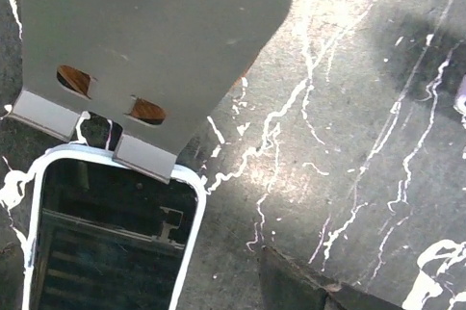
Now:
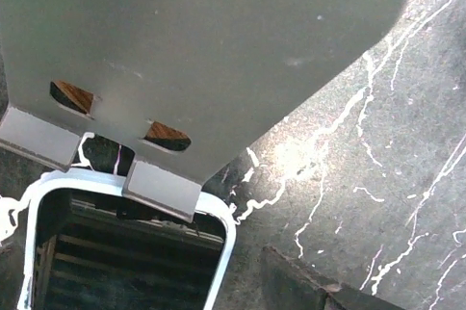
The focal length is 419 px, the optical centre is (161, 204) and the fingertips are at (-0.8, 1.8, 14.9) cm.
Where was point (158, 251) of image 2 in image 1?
[141, 218]
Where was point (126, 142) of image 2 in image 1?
[115, 117]
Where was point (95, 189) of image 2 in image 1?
[90, 159]
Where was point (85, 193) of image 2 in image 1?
[81, 162]
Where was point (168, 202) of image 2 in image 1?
[150, 167]
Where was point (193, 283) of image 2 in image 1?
[170, 247]
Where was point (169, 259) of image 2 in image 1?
[150, 224]
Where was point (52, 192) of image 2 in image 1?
[55, 161]
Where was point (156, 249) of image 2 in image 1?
[139, 216]
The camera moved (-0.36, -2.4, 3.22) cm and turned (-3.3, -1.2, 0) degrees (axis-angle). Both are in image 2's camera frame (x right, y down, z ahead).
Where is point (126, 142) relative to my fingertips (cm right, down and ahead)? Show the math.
In image 1: (115, 117)
Lens distortion: small
Corrected for the turn = (115, 117) rotated by (3.3, 1.2, 0) degrees = (123, 92)
Parallax in y = 92 - 142 = -50 px
Pixels from centre = 92 - 204 = -112 px
Depth = (focal length · move down - pixels from centre · move ahead) / parallax = (419 · (-2.4) - (-112) · 3.22) / (-50) = (-1005.6 - (-360.64)) / (-50) = -644.96 / (-50) = 12.9 cm
Right of the camera = (x - centre x) · depth / focal length = (126 - 161) · 12.9 / 419 = -1.1 cm
Down from the camera = (y - centre y) · depth / focal length = (142 - 204) · 12.9 / 419 = -1.9 cm
Offset = (right, down, depth) - fingertips = (-1.1, -1.9, 12.9) - (-0.8, 1.8, 14.9) = (-0.3, -3.7, -2.0) cm
Would closing now pinch that exact spot? no
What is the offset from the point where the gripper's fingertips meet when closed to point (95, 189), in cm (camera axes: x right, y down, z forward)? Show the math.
In image 1: (90, 159)
Lens distortion: small
Corrected for the turn = (90, 159) rotated by (3.3, 1.2, 0) degrees = (98, 135)
Parallax in y = 135 - 189 = -54 px
Pixels from centre = 135 - 204 = -69 px
Depth = (focal length · move down - pixels from centre · move ahead) / parallax = (419 · (-2.4) - (-69) · 3.22) / (-54) = (-1005.6 - (-222.18)) / (-54) = -783.42 / (-54) = 14.5 cm
Right of the camera = (x - centre x) · depth / focal length = (95 - 161) · 14.5 / 419 = -2.3 cm
Down from the camera = (y - centre y) · depth / focal length = (189 - 204) · 14.5 / 419 = -0.5 cm
Offset = (right, down, depth) - fingertips = (-2.3, -0.5, 14.5) - (-0.8, 1.8, 14.9) = (-1.5, -2.3, -0.4) cm
Would closing now pinch that exact spot? no
